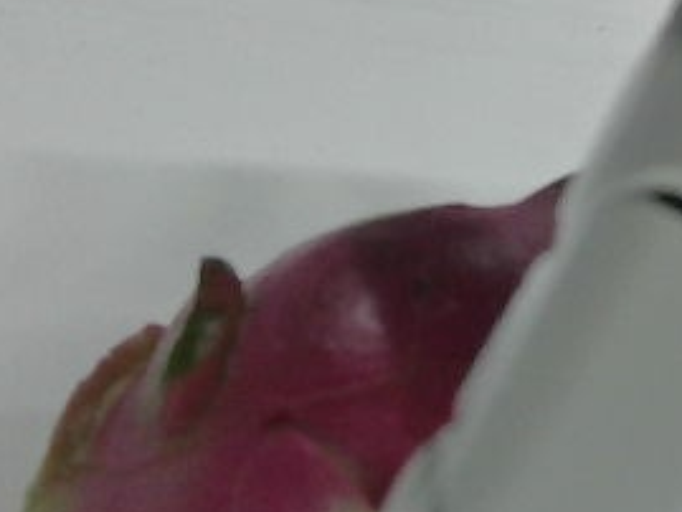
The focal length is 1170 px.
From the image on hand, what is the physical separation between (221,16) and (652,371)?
365 millimetres

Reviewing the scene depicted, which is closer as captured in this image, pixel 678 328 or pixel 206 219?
pixel 678 328

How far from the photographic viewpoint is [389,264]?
0.175 metres

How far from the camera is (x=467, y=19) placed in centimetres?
45.6

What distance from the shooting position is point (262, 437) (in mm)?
161

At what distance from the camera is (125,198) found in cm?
32.8

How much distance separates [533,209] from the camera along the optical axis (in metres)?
0.184

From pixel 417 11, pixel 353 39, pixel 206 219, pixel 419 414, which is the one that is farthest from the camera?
pixel 417 11

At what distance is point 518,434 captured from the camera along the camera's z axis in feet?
0.234

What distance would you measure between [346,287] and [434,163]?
0.666 ft

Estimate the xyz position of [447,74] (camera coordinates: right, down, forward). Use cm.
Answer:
(3.8, -6.5, 41.9)

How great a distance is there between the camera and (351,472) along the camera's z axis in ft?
0.508

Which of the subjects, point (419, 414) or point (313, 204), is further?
point (313, 204)

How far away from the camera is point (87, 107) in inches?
14.00

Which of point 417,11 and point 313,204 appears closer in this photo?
point 313,204

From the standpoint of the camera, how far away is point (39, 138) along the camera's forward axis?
34.0cm

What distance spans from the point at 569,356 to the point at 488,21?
404 millimetres

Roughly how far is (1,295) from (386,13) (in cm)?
20.7

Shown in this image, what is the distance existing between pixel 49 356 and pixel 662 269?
0.228m

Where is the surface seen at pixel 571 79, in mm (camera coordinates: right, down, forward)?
(87, -67, 436)

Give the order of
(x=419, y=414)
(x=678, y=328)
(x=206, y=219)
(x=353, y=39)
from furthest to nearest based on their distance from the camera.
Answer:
1. (x=353, y=39)
2. (x=206, y=219)
3. (x=419, y=414)
4. (x=678, y=328)

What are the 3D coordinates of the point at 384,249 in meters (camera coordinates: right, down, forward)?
(0.007, -0.001, 0.178)

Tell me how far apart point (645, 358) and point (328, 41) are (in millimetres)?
360
